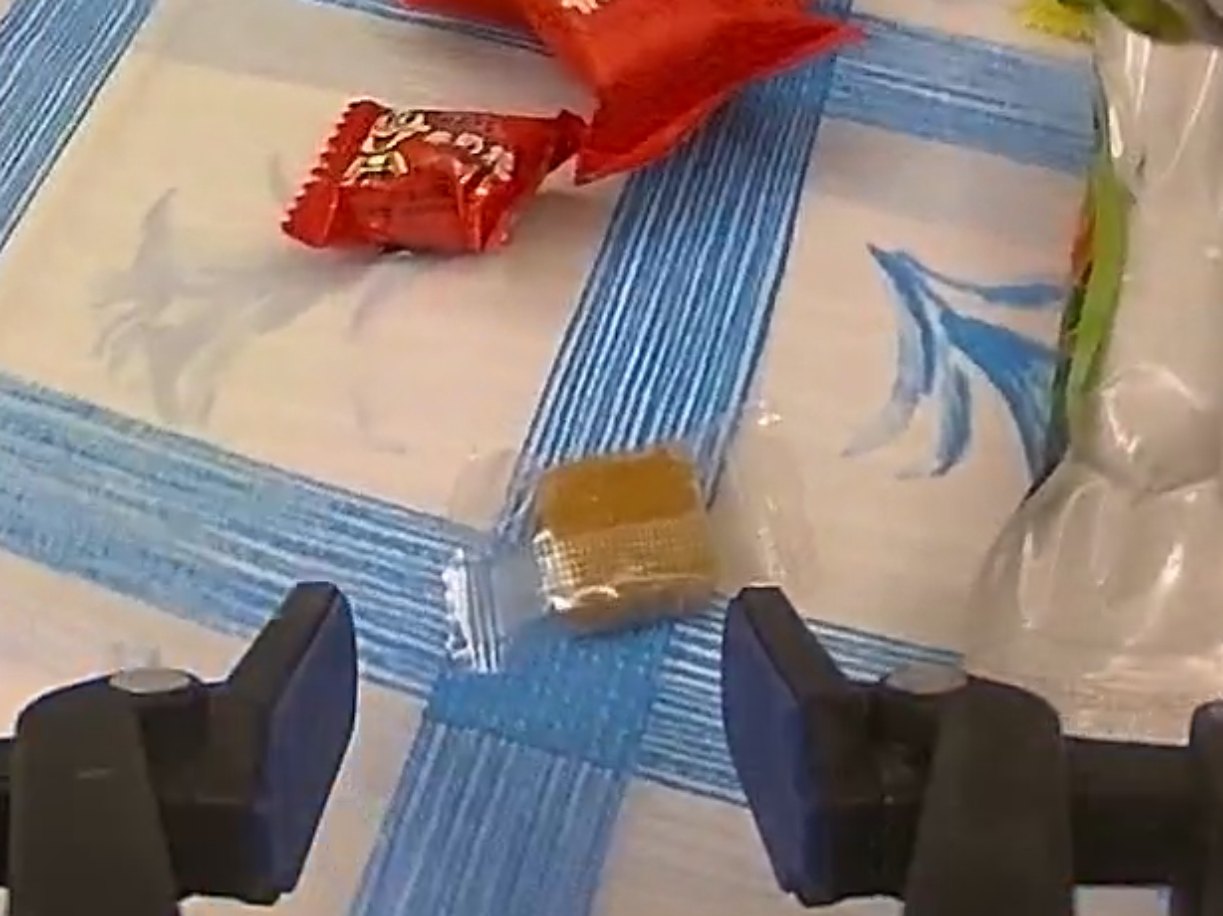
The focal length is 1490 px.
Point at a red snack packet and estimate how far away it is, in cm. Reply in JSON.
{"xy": [401, 176], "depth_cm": 21.7}
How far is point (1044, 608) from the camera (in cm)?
18.2
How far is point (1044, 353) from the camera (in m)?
0.215
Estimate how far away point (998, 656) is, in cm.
18.3
